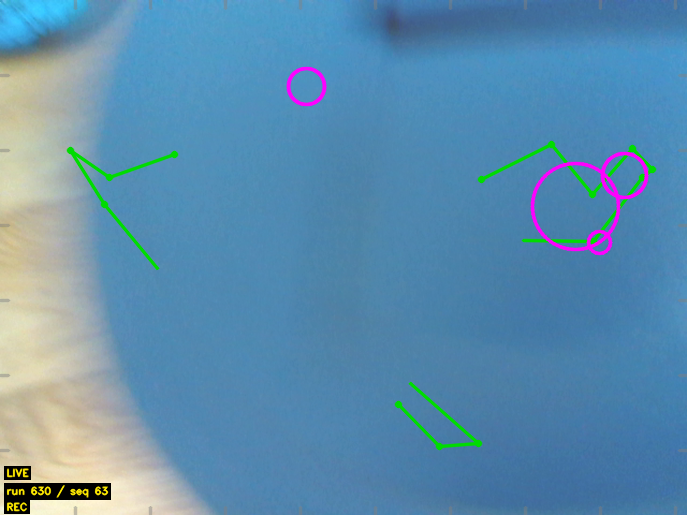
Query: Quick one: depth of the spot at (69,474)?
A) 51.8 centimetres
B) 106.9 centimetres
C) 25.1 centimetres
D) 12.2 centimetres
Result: C)
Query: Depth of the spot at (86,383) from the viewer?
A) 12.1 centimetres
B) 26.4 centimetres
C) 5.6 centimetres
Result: B)
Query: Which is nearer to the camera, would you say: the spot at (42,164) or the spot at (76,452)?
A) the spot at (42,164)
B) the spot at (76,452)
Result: B)
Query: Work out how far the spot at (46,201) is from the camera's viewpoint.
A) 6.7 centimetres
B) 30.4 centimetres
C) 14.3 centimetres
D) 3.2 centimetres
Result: B)
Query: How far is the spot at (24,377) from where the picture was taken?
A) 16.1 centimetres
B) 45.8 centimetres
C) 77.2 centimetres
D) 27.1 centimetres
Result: D)
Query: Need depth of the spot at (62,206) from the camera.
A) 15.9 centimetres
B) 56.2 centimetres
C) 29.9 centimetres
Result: C)
